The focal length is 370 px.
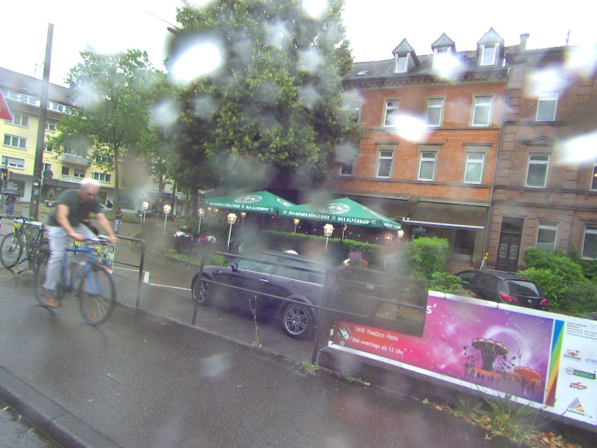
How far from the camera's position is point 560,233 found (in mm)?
20803

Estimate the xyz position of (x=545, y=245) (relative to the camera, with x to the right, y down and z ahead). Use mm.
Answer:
(14423, 1210, 21833)

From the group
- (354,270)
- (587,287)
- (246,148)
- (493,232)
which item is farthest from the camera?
(493,232)

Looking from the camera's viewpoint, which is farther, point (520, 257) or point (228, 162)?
point (520, 257)

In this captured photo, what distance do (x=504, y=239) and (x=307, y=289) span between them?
19810 millimetres

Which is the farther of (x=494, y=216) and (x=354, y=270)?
(x=494, y=216)

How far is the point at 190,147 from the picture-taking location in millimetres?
20842

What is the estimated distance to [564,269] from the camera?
1562 cm

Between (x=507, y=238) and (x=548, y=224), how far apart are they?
2.30 m

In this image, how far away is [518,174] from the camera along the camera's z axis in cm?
2190

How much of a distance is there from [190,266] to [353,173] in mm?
15419

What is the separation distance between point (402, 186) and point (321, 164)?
22.7 ft

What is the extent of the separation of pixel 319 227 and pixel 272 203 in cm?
1252

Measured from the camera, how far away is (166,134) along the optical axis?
2045 cm

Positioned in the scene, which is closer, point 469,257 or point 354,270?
point 354,270

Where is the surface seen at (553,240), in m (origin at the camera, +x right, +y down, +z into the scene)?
(14.76, 0.92, 21.70)

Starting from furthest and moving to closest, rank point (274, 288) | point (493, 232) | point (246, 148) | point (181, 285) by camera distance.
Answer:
point (493, 232) > point (246, 148) > point (181, 285) > point (274, 288)

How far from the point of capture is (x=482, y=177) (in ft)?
75.4

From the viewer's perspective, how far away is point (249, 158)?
18239mm

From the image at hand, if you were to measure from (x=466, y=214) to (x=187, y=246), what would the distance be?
15987 mm

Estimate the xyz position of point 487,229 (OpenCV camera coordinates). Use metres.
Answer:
(11.37, 0.32, 22.45)

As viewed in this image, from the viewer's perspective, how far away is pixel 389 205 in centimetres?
2446

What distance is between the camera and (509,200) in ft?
72.3
